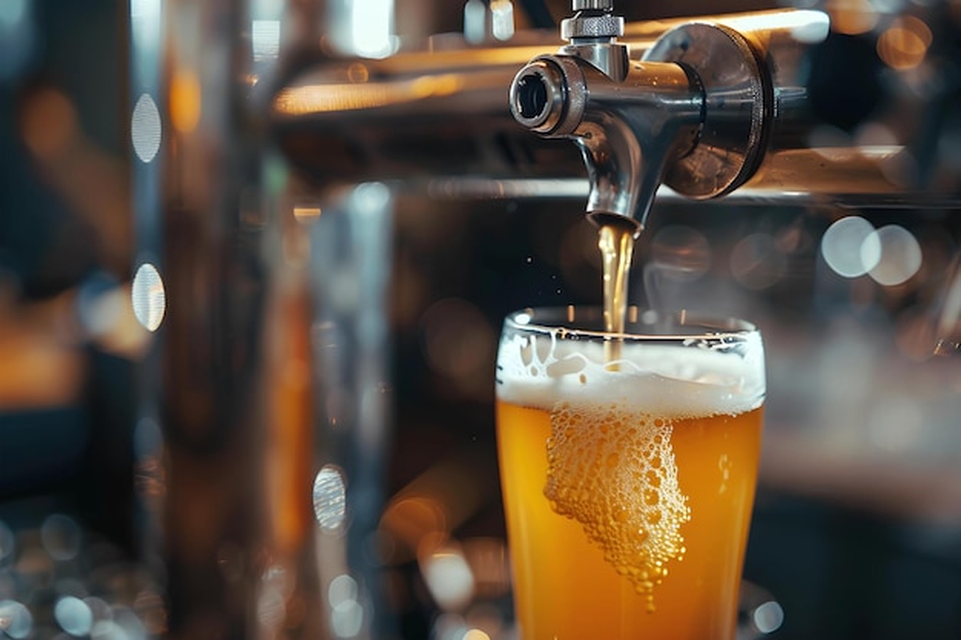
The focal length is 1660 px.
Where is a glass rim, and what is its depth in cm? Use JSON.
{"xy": [636, 316], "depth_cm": 61.9}
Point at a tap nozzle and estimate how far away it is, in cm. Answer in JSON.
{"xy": [648, 111], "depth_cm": 50.4}
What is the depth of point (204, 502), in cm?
70.7
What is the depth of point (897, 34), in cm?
48.8
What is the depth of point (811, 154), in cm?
50.9
